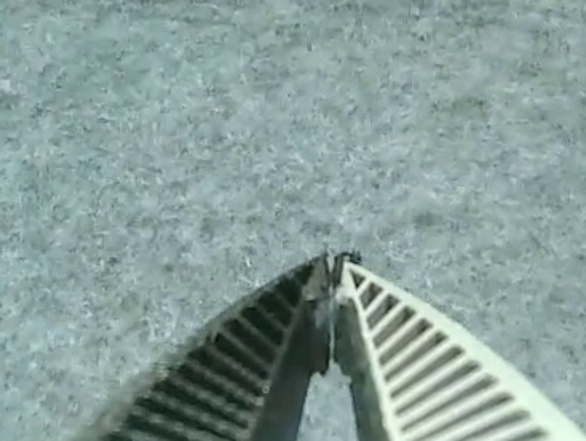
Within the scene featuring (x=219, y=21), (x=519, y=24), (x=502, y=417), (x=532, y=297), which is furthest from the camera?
(x=219, y=21)

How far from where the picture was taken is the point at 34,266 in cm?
20.3

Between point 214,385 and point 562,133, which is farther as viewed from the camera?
point 562,133

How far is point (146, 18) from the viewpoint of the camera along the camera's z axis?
8.73 inches

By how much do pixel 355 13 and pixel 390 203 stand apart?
0.194 ft

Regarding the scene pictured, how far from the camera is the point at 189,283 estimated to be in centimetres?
19.0

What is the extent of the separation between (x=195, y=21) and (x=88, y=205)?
0.063 m

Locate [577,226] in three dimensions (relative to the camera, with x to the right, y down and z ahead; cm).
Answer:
(6.7, 0.1, 16.6)

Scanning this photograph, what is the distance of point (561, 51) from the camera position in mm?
180

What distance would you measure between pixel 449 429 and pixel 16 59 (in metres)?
0.191

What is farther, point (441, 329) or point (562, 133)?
point (562, 133)

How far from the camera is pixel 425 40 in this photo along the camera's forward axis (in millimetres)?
192

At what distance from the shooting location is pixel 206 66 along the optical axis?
0.689 feet

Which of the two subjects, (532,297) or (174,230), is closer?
(532,297)

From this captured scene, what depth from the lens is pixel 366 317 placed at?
0.370ft

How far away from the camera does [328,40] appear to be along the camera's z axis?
7.92 inches

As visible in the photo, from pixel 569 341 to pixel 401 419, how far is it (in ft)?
0.269

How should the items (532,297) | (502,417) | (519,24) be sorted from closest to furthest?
(502,417) → (532,297) → (519,24)

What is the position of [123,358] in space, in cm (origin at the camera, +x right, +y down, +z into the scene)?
(-4.2, 3.4, 18.8)

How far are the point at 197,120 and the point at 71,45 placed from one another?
0.174ft

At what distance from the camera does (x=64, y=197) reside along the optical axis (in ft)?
0.683

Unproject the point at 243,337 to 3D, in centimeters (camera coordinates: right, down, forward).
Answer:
(-0.7, 1.7, 10.8)

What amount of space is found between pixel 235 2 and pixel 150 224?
0.071 meters
